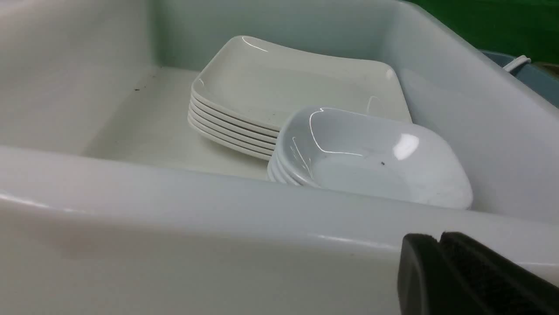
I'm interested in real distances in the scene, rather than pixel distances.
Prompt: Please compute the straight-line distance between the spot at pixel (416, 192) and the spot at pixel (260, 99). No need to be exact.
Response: 25 cm

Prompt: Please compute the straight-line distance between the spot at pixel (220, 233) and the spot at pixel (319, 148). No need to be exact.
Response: 17 cm

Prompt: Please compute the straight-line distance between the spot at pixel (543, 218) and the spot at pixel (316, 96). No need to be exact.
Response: 29 cm

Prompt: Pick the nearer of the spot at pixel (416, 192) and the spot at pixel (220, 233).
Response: the spot at pixel (220, 233)

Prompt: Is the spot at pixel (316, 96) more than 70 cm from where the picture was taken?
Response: no

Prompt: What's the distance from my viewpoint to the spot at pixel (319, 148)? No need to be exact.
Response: 30 cm

